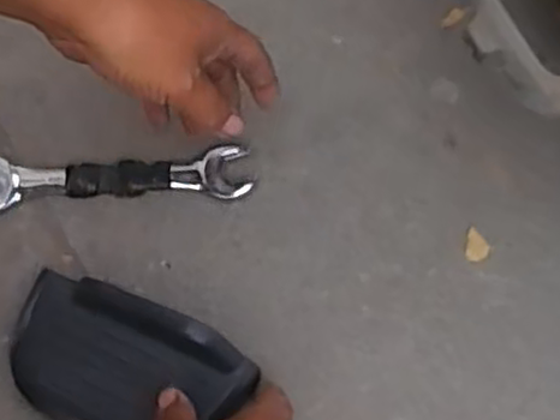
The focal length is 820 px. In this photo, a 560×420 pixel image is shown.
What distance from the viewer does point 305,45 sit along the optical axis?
0.613m

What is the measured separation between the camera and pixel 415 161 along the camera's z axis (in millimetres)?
585

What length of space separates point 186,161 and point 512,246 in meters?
0.230

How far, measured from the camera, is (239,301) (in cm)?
54.8

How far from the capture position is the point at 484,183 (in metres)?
0.580

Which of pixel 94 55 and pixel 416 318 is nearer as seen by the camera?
pixel 94 55

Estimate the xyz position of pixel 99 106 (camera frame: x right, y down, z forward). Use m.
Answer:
(-0.131, -0.076, 0.588)

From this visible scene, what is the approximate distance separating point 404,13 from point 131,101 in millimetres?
214

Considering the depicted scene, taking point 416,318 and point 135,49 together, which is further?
point 416,318

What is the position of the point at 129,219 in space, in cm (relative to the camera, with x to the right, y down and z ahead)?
(-10.5, 0.6, 56.8)

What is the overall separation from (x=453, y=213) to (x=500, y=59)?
0.547ft

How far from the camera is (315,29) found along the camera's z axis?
2.030 feet

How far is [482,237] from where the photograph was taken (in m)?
0.566

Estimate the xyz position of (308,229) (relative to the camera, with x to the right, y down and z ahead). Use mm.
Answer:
(19, 13, 565)

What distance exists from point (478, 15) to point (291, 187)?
0.194 meters

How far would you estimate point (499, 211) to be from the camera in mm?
572

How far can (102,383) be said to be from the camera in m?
0.500

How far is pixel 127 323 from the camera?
0.510 metres

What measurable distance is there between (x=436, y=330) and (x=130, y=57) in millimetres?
272

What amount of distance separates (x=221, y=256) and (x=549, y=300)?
21.7cm

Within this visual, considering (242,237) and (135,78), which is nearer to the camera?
(135,78)
